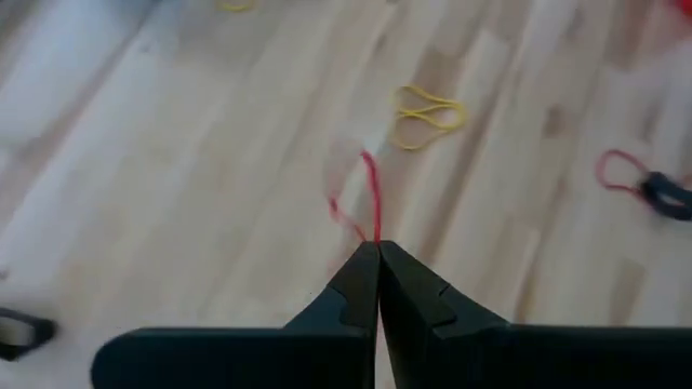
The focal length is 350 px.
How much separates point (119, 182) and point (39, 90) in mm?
93

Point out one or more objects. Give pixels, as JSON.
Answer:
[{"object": "thin red rubber band", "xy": [364, 199]}]

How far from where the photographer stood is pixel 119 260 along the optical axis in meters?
0.261

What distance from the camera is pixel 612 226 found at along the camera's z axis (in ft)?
1.146

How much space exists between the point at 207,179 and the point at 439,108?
21.7 cm

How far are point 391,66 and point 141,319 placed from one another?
0.975 ft

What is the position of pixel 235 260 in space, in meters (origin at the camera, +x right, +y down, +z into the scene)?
(-0.090, 0.050, 0.277)

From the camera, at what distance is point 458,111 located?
33.4 cm

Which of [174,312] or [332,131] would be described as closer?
[174,312]

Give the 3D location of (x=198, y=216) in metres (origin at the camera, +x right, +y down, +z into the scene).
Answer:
(-0.118, 0.015, 0.276)

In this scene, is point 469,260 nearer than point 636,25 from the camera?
Yes

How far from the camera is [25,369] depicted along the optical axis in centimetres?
24.1

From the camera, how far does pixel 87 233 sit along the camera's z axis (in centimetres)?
25.9

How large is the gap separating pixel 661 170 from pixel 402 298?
442mm

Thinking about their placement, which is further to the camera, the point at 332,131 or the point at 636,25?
the point at 636,25

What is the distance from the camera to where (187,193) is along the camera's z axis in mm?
277

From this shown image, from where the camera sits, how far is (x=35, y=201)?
0.838 ft

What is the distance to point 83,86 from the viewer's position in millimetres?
272
